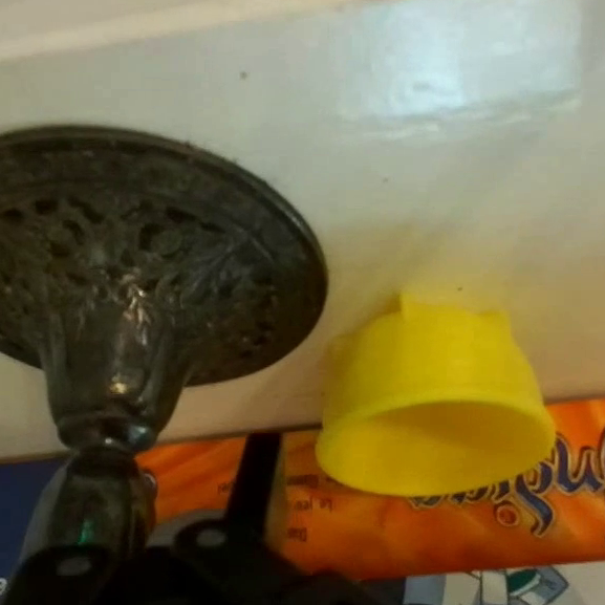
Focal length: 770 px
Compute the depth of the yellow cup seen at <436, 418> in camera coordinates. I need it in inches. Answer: 7.9
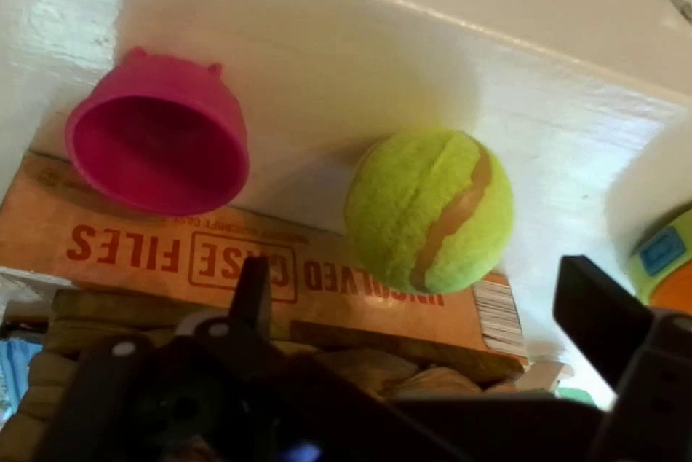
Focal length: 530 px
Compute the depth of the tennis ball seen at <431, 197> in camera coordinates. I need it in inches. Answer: 7.0
